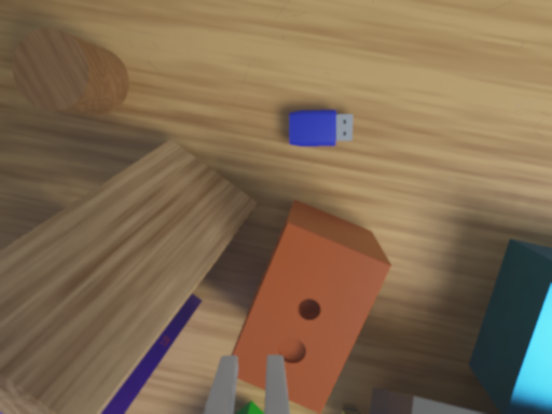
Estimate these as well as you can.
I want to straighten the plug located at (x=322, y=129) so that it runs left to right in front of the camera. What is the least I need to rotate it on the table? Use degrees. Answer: about 1°
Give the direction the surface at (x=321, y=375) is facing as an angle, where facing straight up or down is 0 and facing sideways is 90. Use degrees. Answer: about 0°
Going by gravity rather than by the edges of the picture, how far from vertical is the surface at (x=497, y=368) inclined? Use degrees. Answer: about 0°
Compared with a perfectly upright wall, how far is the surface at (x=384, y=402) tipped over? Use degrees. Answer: about 0°
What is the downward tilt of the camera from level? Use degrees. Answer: about 79°
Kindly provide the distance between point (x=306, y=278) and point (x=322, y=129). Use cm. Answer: about 9 cm
